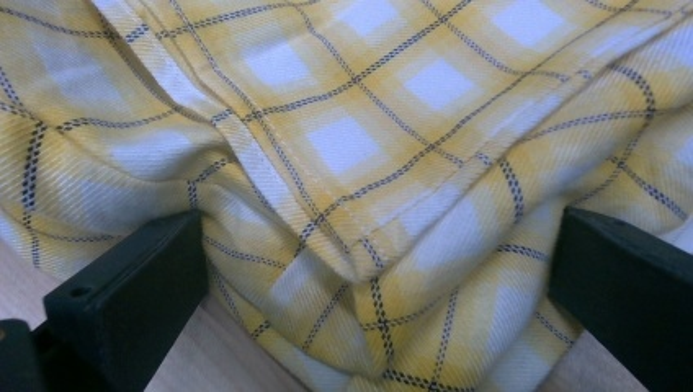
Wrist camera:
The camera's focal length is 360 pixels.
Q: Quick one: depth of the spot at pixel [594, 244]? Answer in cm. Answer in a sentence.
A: The estimated depth of the spot at pixel [594, 244] from the camera is 7.3 centimetres.
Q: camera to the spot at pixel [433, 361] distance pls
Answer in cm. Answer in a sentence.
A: In this image, the depth of the spot at pixel [433, 361] is roughly 7.3 centimetres.
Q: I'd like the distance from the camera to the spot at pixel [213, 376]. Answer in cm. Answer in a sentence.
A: The range from the camera to the spot at pixel [213, 376] is 8.7 centimetres.
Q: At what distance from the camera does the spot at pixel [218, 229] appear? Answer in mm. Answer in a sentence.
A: The distance from the camera to the spot at pixel [218, 229] is 81 millimetres.
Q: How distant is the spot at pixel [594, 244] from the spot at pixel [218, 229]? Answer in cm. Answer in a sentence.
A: The spot at pixel [218, 229] and the spot at pixel [594, 244] sit about 8.1 centimetres from each other.
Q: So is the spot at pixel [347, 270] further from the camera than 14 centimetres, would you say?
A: No.
